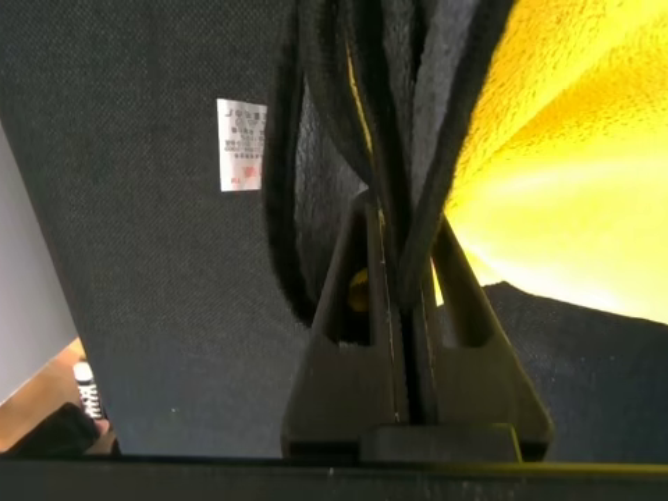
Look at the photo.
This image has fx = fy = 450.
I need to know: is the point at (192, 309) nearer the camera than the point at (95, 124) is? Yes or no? No
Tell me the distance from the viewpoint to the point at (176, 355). 26.5 centimetres
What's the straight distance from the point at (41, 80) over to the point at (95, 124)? 3.0 centimetres
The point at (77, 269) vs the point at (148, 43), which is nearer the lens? The point at (148, 43)
